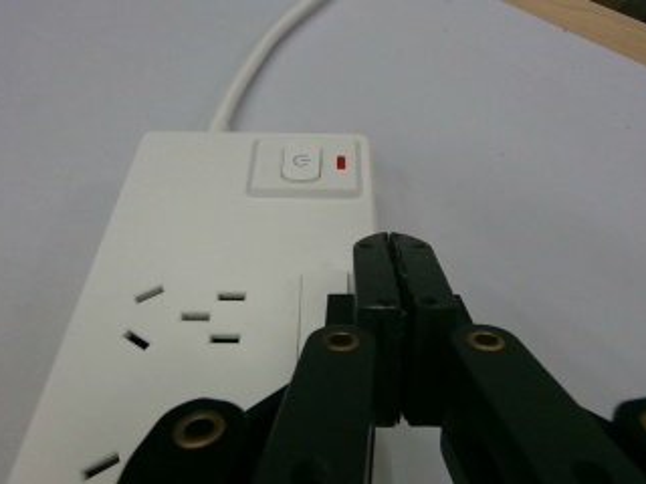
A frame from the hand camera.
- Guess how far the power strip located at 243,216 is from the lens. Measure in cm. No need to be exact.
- Its depth is about 14 cm.
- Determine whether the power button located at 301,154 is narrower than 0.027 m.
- Yes
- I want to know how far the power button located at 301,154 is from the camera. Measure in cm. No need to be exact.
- 15 cm or so.
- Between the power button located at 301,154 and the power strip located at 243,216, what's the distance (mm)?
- The distance is about 32 mm.
